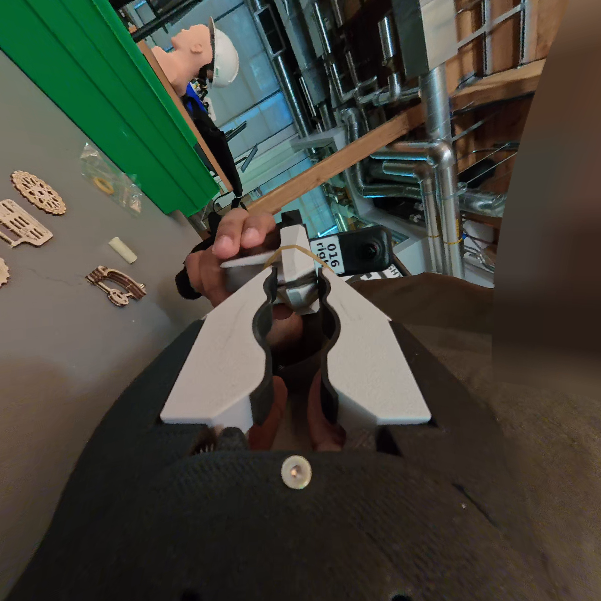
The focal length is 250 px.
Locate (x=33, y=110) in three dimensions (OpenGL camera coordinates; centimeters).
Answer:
(-25.4, 18.2, -24.1)

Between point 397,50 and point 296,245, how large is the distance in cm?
318.4

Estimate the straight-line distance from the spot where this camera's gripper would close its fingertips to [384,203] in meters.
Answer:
4.612

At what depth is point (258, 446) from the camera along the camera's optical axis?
188 mm

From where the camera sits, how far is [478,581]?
0.038m

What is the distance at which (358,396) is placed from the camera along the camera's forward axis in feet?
0.227

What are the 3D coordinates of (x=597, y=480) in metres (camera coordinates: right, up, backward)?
(0.160, -0.097, -0.136)

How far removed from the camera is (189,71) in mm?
1263

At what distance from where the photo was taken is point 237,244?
168mm

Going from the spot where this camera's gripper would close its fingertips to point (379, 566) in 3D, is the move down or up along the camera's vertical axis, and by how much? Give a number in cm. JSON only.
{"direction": "down", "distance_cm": 5.6}

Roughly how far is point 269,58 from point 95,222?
6.709 m

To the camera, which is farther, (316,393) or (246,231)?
(316,393)

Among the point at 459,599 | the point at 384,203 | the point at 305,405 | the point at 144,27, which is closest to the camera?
the point at 459,599

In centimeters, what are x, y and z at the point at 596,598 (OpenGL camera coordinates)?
(12.7, -12.8, -10.8)

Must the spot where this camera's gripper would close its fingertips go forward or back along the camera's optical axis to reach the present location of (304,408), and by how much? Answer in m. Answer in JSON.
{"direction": "forward", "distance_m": 0.114}

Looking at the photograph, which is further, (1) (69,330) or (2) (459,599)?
(1) (69,330)

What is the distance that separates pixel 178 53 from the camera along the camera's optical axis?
122.4 cm

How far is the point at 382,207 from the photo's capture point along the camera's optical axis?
14.120 ft

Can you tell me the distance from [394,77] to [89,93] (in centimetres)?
301.3

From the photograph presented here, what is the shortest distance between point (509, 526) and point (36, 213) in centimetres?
28.0

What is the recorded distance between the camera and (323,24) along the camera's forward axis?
3.338m

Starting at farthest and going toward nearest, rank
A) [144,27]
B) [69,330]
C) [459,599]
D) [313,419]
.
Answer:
[144,27], [313,419], [69,330], [459,599]

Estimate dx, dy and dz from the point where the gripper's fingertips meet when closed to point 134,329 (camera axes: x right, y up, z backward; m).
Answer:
(-0.136, -0.038, -0.055)

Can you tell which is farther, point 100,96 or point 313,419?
point 100,96

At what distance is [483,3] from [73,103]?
3457 mm

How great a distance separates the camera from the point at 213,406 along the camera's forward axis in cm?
6.6

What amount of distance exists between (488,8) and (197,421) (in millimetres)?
3636
